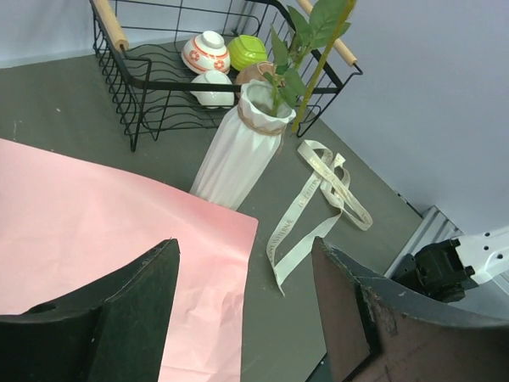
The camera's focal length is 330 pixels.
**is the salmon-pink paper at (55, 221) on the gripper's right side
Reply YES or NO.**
NO.

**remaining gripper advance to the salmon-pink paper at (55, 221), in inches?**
7.6 inches.

